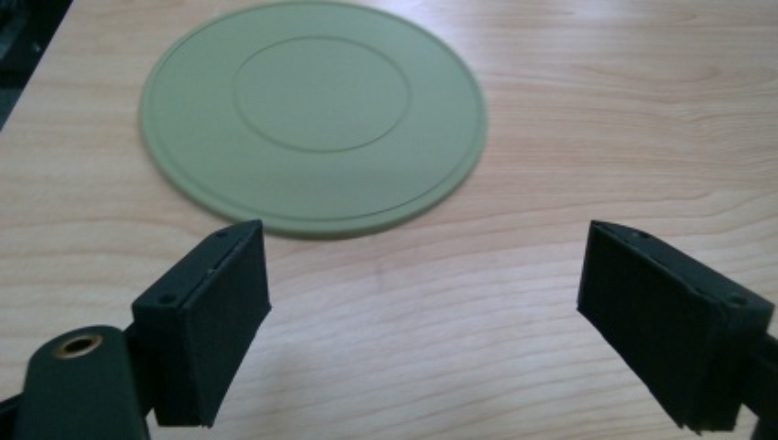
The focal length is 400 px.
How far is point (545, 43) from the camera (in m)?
0.239
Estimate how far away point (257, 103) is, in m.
0.178
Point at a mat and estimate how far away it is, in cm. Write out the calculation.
Location: (312, 114)
Edges: (142, 120), (485, 120)
Size in the image = 485 - 142 = 343 px
Real size ≈ 15.2 cm
Distance = focal length * real size / size in the image = 400 * 15.2 / 343 = 17.7 cm
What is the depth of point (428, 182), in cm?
16.4
